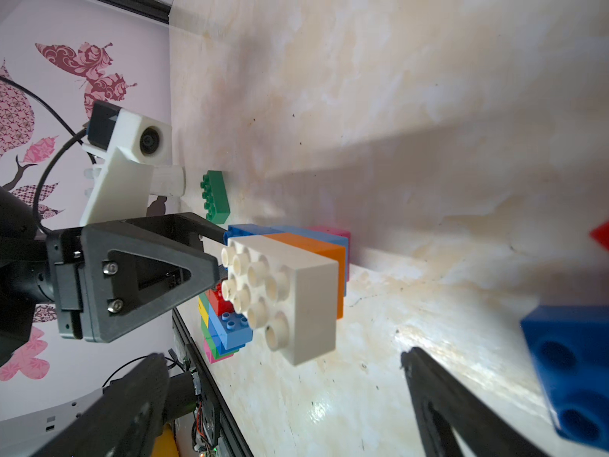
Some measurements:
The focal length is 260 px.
Q: depth from camera for the spot at pixel (x=522, y=401)
(Unit: centimeters) Return JSON.
A: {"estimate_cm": 10.7}
Q: which one is more distant the spot at pixel (x=490, y=111) or the spot at pixel (x=305, y=405)
Return JSON.
A: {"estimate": "spot at pixel (x=305, y=405)"}
Q: depth check: the spot at pixel (x=215, y=216) vs the spot at pixel (x=413, y=79), which is farther
Return JSON.
A: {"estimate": "spot at pixel (x=215, y=216)"}
Q: In this photo, does the spot at pixel (x=278, y=27) lie less than 10 cm from the point the shot was taken from? Return JSON.
A: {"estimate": false}
Q: Depth estimate for the spot at pixel (x=20, y=264), please. (Unit: centimeters) Return JSON.
A: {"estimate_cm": 18.3}
Q: Roughly how far is the spot at pixel (x=522, y=401) from the spot at pixel (x=413, y=79) in the actual scene in centimeters? Return JSON.
A: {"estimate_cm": 14.0}
